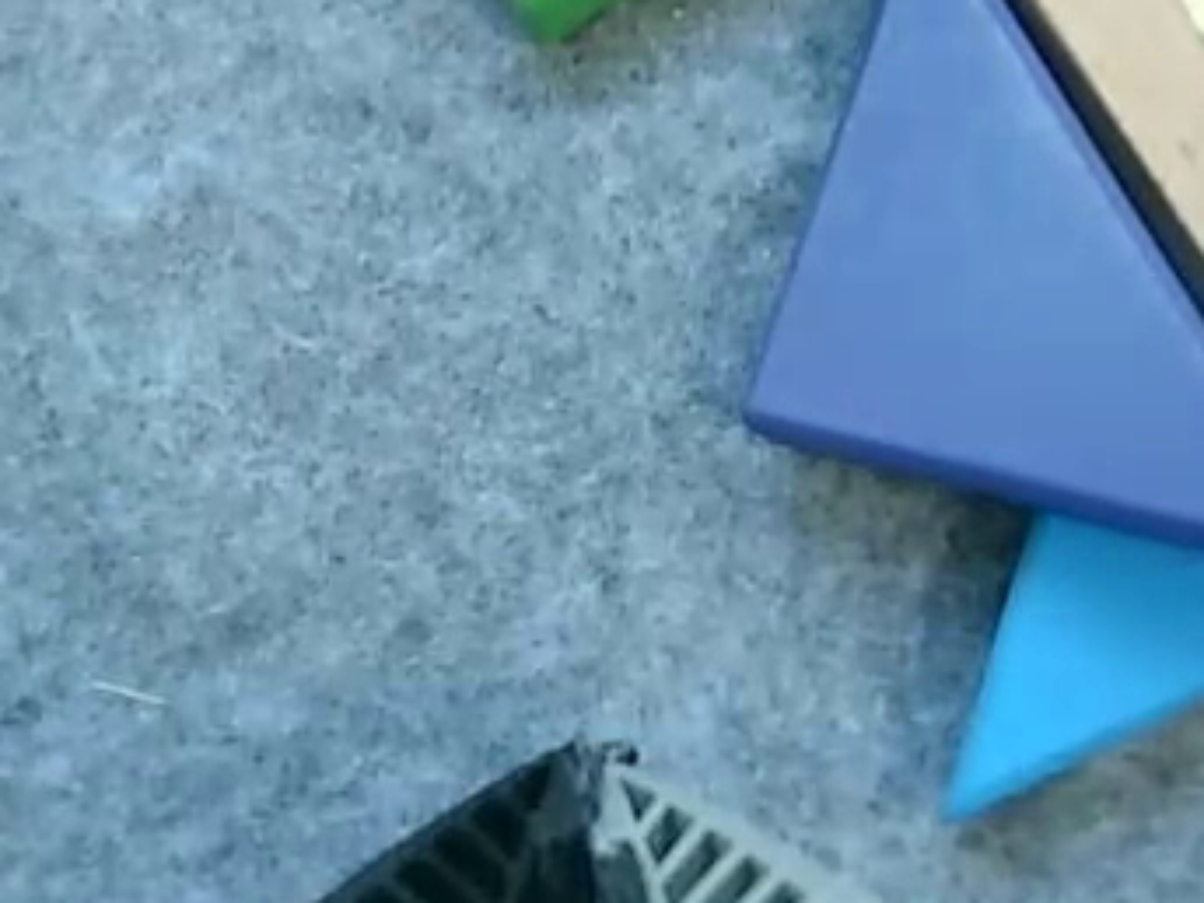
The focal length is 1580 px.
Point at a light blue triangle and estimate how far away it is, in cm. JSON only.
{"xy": [1125, 624], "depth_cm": 12.1}
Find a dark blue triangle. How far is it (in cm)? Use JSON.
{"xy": [985, 327], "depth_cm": 12.1}
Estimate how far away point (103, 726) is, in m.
0.144
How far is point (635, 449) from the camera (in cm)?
13.9
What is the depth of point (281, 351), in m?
0.144
